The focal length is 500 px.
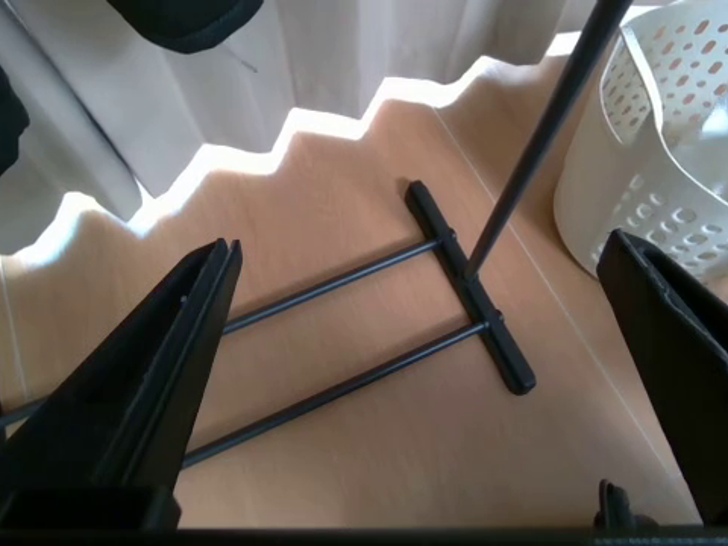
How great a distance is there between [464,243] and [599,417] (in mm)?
359

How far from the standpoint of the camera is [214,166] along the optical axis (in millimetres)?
942

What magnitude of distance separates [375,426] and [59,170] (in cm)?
61.1

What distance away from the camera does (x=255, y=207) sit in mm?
913

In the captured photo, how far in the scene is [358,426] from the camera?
0.76 metres

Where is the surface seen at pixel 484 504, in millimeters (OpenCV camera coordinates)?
(174, 335, 710)

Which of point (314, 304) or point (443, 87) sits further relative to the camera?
point (443, 87)

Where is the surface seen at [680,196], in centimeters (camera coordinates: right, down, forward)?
(37.2, -9.0, 56.9)

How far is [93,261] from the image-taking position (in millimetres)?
863

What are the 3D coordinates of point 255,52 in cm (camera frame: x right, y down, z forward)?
(-16.4, -33.4, 75.6)

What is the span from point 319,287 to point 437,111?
0.46 metres

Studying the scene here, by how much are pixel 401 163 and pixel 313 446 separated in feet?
1.76

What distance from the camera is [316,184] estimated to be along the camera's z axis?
0.93 meters

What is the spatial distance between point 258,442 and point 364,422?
0.16 metres

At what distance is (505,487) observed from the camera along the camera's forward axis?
718 millimetres

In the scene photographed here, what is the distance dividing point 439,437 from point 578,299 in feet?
1.11

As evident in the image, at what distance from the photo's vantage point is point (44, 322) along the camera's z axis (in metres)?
0.82

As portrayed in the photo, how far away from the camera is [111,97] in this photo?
0.66 metres

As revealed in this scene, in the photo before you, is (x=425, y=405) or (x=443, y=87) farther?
(x=443, y=87)

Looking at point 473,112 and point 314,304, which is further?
point 473,112

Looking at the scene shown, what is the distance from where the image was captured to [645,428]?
75.0 centimetres
